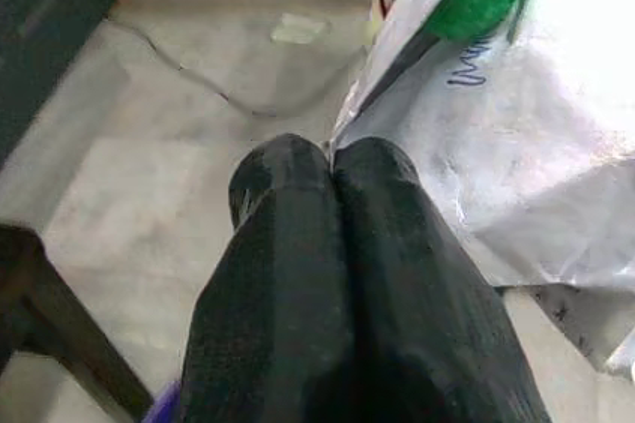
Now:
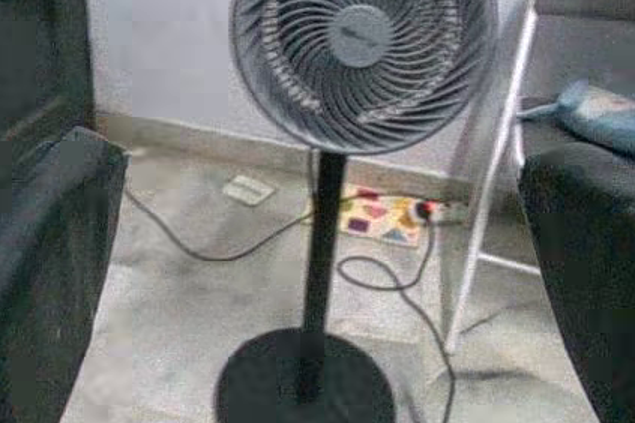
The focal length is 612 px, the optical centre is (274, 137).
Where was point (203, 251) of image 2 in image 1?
[266, 106]
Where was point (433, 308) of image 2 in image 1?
hidden
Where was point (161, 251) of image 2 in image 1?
[221, 116]
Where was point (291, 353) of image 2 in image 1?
hidden
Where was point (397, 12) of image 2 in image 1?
out of view
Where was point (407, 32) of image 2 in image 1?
out of view
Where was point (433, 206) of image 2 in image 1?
hidden
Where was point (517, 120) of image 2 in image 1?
out of view
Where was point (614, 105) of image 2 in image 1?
out of view
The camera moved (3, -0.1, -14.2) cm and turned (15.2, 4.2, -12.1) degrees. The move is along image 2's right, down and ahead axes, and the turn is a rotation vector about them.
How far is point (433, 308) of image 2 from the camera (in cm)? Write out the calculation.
Same point in image 1: hidden, so can't triangulate
Depth ≈ 116.9 cm
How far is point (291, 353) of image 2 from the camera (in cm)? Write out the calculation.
Same point in image 1: hidden, so can't triangulate
Depth ≈ 103.3 cm
